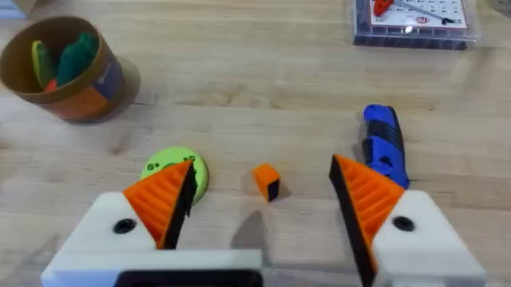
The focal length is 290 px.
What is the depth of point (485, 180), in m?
0.393
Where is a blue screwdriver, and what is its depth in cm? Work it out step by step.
Position in the image: (384, 143)
Endpoints: (363, 149), (403, 144)
Apparent size = √((403 − 363)² + (149 − 144)²) = 40 px
Real size ≈ 5.1 cm
Distance = focal length × real size ÷ apparent size = 290 × 5.1 ÷ 40 = 37.0 cm
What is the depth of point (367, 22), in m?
0.470
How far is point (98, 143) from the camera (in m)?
0.444
